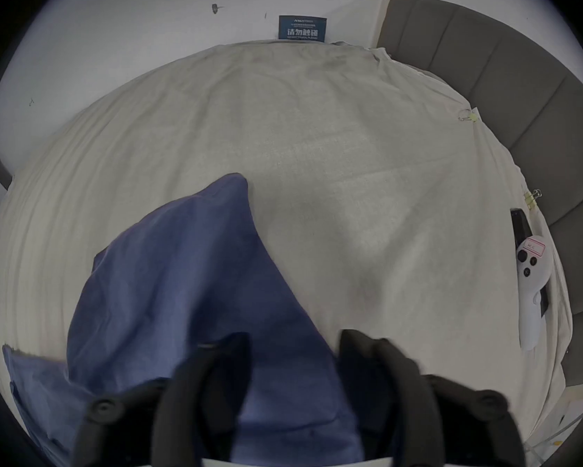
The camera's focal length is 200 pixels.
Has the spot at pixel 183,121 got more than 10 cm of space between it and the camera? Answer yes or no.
Yes.

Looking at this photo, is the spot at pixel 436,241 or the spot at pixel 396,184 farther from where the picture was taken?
The spot at pixel 396,184.

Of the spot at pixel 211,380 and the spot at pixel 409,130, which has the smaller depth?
The spot at pixel 211,380.

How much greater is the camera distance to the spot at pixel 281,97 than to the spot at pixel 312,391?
Roughly 9.7 cm.

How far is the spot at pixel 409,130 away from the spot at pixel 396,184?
Roughly 11.3 cm.

